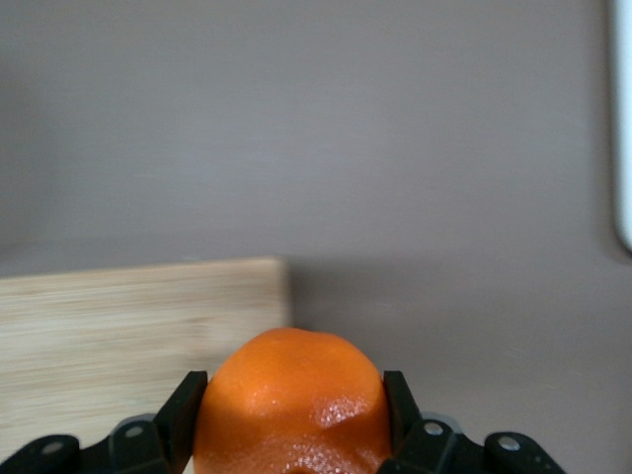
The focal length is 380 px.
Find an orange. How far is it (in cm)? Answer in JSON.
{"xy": [294, 404], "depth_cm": 11.8}
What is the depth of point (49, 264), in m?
0.24
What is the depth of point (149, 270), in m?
0.24
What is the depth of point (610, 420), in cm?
29.4
